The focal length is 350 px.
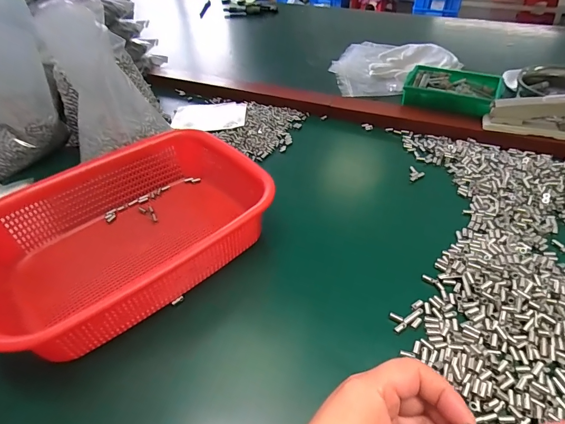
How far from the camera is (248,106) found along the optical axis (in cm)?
63.2

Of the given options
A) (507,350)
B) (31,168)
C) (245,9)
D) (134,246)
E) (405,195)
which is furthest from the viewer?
(245,9)

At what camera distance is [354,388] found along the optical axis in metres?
0.21

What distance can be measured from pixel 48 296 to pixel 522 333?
1.474 feet

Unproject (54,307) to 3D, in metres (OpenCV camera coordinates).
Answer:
(-0.224, 0.093, 0.343)

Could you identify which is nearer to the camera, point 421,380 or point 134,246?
point 421,380

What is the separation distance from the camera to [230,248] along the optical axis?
1.206ft

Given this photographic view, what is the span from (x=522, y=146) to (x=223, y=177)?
0.43m

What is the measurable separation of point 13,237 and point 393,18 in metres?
1.00

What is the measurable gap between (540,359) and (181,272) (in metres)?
0.32

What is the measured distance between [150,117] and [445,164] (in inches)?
16.52

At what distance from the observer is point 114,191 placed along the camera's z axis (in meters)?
0.44

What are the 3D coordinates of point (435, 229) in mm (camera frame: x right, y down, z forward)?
(182, 21, 418)

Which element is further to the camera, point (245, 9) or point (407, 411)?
point (245, 9)

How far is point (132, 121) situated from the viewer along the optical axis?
0.46 meters

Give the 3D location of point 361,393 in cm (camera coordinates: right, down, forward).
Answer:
(4.8, 10.9, 21.1)

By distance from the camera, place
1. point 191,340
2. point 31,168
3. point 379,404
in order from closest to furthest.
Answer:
point 379,404, point 191,340, point 31,168

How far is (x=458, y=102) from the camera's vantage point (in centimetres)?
54.8

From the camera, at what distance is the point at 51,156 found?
549 millimetres

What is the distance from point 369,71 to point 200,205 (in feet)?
1.54

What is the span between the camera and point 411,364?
0.734ft

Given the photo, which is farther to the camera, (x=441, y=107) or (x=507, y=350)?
(x=441, y=107)

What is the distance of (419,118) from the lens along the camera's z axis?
0.58 meters
